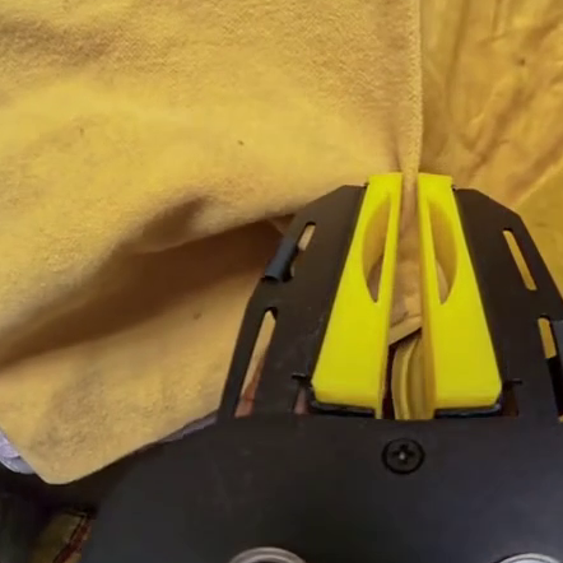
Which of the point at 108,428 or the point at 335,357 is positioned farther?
the point at 108,428

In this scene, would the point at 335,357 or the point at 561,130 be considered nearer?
the point at 335,357

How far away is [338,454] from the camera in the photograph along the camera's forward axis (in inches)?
2.21

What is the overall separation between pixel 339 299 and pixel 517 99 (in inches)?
9.74

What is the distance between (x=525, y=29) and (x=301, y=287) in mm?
272

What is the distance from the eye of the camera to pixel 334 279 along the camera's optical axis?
0.086 m

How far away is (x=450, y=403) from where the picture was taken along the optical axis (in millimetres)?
63

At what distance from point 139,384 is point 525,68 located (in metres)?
0.352

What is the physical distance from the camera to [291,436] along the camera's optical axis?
6.0 centimetres

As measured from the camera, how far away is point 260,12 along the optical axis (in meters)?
0.148

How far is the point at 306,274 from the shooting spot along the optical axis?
0.292 ft

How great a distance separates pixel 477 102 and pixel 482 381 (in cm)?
22.8

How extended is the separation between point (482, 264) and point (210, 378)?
0.175 metres

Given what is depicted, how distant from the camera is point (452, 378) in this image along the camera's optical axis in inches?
2.55

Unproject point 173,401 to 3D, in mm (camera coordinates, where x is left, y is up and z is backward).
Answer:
(69, -76, -224)

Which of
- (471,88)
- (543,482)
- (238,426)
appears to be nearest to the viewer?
(543,482)

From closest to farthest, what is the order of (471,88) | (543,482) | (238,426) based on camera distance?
(543,482) → (238,426) → (471,88)

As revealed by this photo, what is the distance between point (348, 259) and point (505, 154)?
0.223 metres

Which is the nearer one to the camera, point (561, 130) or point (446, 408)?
point (446, 408)

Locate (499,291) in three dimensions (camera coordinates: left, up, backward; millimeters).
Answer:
(-49, -4, -73)

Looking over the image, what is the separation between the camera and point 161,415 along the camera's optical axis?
0.226 m

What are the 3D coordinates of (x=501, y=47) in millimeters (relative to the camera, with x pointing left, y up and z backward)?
(-155, 168, -187)

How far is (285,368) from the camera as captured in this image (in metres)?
0.075
